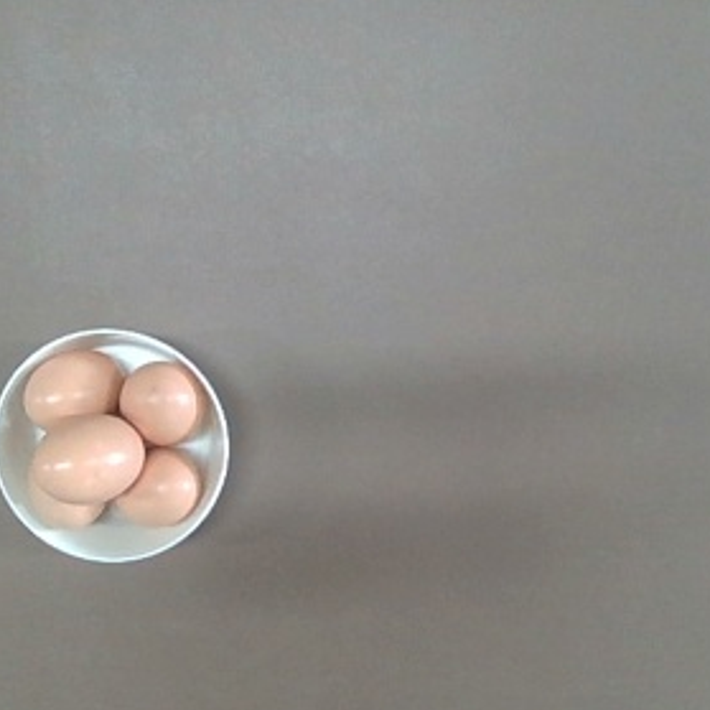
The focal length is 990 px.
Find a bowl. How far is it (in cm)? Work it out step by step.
Pixel: (108, 538)
Edge pixels: (110, 329), (110, 561)
Apparent size = 561 − 329 = 232 px
Real size ≈ 11.9 cm
Depth = focal length × real size ÷ apparent size = 990 × 11.9 ÷ 232 = 50.8 cm
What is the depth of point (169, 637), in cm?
55.4
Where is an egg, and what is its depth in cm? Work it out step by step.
Pixel: (90, 454)
Edge pixels: (34, 459), (143, 459)
Apparent size = 143 − 34 = 109 px
Real size ≈ 5.6 cm
Depth = focal length × real size ÷ apparent size = 990 × 5.6 ÷ 109 = 50.9 cm
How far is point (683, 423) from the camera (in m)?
0.536
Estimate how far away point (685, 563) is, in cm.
54.7
